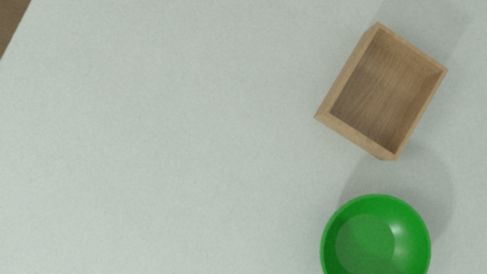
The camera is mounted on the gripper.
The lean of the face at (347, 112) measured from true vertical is 90°.
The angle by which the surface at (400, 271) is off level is 46°.
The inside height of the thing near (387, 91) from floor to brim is 34 mm.
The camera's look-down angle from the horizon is 86°.
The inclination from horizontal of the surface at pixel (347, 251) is 0°.
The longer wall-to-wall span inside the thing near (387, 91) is 90 mm.
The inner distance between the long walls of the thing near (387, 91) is 71 mm.
